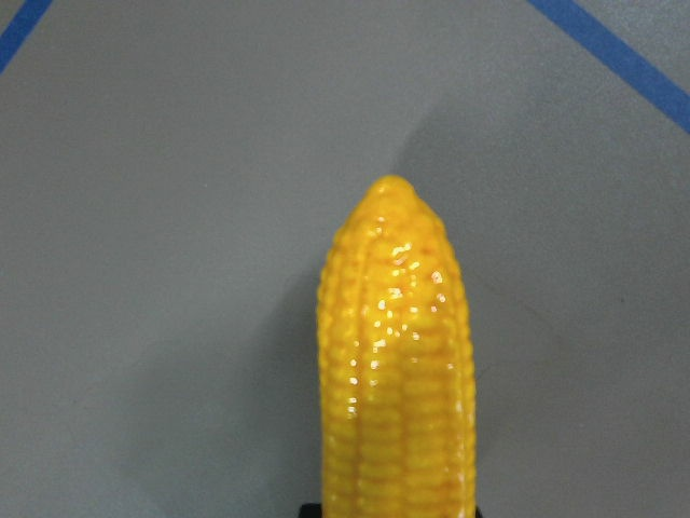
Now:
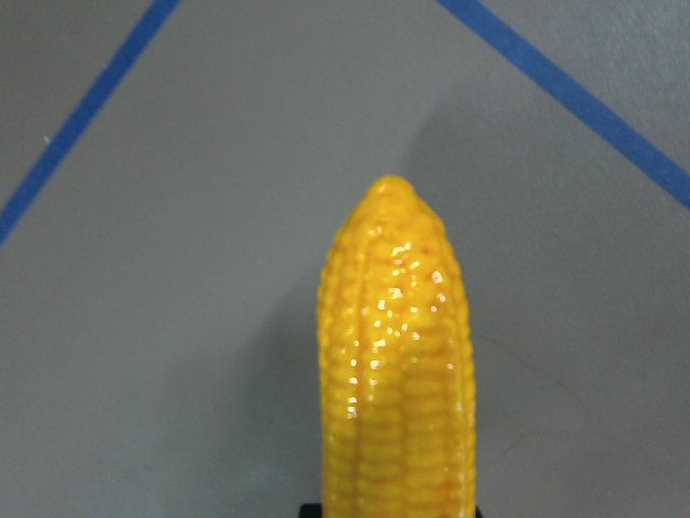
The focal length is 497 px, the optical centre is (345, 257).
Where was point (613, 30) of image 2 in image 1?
out of view
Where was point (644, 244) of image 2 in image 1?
[632, 176]
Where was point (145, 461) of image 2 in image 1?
[105, 418]
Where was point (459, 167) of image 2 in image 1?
[435, 96]
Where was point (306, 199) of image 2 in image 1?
[271, 134]
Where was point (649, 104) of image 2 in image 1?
[638, 23]
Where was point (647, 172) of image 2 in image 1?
[636, 98]
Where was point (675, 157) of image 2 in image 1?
[666, 81]
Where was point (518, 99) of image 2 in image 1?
[497, 21]
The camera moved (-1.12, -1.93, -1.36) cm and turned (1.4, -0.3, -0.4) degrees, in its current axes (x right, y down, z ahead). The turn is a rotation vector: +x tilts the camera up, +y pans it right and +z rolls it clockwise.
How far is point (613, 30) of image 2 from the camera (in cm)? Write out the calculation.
In image 1: out of view, so can't triangulate
Depth by eye ≈ 19.2 cm
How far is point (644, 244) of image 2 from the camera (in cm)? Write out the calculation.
In image 1: (632, 176)
Lens distortion: small
Without the rotation = (632, 176) rotated by (-1.4, 0.3, 0.4) degrees = (635, 190)
Parallax in y = 190 - 244 = -54 px
Pixels from centre = 190 - 257 = -67 px
Depth = (focal length × move down - pixels from centre × move ahead) / parallax = (497 × (-1.93) - (-67) × (-1.36)) / (-54) = (-959.21 - 91.12) / (-54) = -1050.33 / (-54) = 19.5 cm
